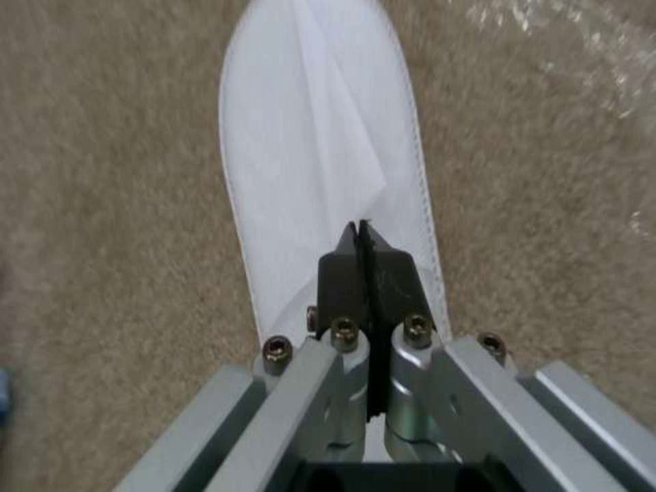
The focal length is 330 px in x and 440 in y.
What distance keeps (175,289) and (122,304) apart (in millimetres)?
33

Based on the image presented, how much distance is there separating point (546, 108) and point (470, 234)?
2.61 inches

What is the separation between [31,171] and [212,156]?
12.4 centimetres

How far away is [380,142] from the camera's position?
182 millimetres

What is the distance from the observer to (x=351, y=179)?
0.180 metres

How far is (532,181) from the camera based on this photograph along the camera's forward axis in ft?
0.553

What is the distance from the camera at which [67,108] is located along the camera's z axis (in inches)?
8.69

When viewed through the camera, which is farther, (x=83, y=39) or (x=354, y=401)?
(x=83, y=39)

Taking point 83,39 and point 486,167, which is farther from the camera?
point 83,39

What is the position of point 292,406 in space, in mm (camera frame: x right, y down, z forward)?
(-7, 24, 66)

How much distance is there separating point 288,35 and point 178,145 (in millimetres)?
84

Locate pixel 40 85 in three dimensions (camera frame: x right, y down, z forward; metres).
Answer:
(-0.199, -0.082, 0.227)

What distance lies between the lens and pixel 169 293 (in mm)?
184

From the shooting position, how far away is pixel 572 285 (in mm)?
156

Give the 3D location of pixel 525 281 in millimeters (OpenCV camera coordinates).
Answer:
(93, 13, 159)

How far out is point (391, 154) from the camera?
18.0 centimetres

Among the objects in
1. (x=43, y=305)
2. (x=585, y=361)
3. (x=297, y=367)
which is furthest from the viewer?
(x=43, y=305)

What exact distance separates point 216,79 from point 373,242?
143 millimetres

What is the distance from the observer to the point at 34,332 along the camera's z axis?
0.191 meters

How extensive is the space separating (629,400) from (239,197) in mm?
199

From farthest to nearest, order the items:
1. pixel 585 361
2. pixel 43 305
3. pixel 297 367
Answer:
pixel 43 305, pixel 585 361, pixel 297 367

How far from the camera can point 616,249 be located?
6.14 inches

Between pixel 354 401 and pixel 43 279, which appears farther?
pixel 43 279
